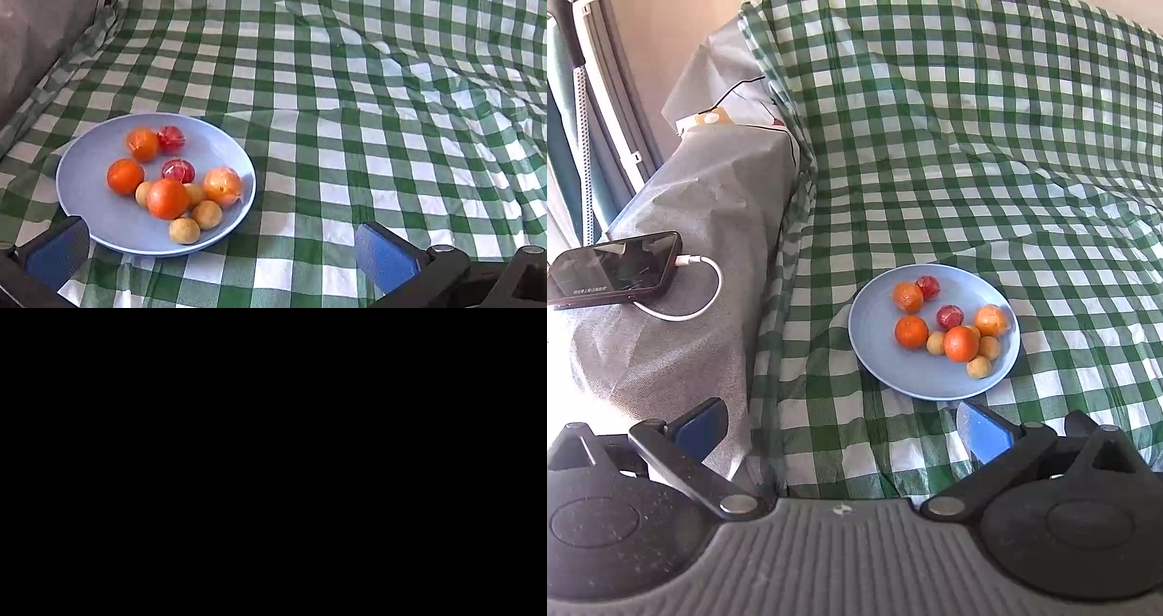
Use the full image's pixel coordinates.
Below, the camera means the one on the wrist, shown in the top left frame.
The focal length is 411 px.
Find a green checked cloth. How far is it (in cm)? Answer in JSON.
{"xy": [336, 88], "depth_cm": 60.2}
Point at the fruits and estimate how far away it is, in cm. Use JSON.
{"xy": [172, 183], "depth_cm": 36.4}
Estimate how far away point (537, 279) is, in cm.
6.6
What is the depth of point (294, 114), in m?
0.543
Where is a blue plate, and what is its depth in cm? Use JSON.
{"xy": [95, 196], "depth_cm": 38.8}
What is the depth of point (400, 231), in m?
0.389
